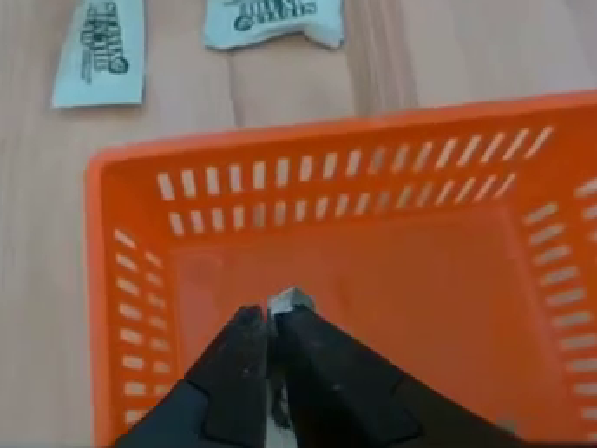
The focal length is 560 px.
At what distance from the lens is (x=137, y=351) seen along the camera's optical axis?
0.152m

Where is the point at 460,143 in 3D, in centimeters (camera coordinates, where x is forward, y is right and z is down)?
(17.1, 4.6, -2.3)

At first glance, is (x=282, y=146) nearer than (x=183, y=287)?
Yes

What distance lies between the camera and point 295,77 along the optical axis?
8.90 inches

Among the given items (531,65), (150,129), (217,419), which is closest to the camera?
(217,419)

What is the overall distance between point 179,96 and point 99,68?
34 mm

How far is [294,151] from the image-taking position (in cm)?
16.0

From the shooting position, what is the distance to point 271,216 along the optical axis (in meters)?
0.192

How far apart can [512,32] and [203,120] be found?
0.130 meters

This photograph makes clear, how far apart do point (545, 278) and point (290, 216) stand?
8.6 centimetres

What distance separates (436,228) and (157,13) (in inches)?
5.62

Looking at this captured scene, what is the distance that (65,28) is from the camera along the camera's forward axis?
0.742 feet

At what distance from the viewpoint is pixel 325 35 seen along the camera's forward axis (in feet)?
0.751

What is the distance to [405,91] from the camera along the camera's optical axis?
0.228 meters

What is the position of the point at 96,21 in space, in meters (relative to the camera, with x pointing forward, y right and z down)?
(0.220, -0.083, -0.083)

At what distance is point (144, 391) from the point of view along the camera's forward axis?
0.152 meters

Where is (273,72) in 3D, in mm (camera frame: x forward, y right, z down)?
(226, -11, -61)

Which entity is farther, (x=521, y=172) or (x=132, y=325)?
(x=521, y=172)

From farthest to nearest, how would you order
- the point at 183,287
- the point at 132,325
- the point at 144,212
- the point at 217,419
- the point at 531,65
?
the point at 531,65 → the point at 183,287 → the point at 144,212 → the point at 132,325 → the point at 217,419

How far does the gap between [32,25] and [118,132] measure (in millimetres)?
67

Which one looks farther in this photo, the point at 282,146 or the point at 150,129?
the point at 150,129

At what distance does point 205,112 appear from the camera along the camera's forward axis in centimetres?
21.8

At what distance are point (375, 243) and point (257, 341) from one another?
0.120m
